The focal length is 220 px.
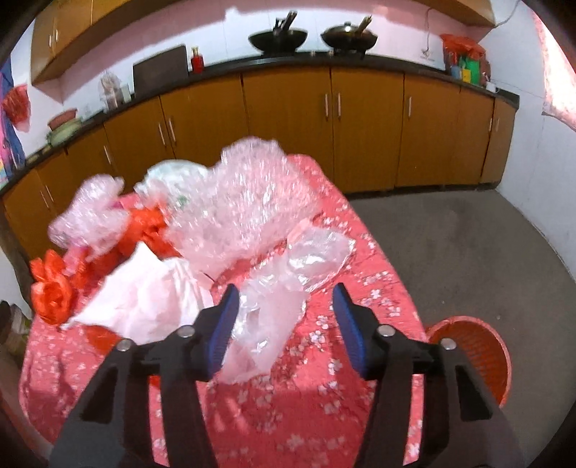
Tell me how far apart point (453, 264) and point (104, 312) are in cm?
109.1

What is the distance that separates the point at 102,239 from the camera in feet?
0.560

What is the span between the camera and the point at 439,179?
3.696 ft

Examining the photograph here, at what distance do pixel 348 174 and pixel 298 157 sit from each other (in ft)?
2.336

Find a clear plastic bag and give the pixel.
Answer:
(288, 288)

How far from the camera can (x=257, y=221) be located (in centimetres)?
21.7

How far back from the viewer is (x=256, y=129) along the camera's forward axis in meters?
0.895

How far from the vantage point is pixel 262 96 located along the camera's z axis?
80.0cm

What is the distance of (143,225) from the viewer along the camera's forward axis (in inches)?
8.06

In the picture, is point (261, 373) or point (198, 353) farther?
point (261, 373)

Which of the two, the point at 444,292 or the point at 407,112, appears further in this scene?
the point at 407,112

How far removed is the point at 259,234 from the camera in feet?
0.719

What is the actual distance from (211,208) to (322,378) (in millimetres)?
169

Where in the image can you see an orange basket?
[479,356]

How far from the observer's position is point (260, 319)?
15.7 centimetres

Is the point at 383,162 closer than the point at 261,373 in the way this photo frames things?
No

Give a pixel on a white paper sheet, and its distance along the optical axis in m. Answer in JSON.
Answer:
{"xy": [144, 299], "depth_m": 0.124}

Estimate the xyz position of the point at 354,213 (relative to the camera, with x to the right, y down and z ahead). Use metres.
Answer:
(0.091, -0.029, 0.289)

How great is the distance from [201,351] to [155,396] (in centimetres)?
13.3

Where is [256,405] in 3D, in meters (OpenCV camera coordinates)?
(-0.021, 0.122, 0.122)
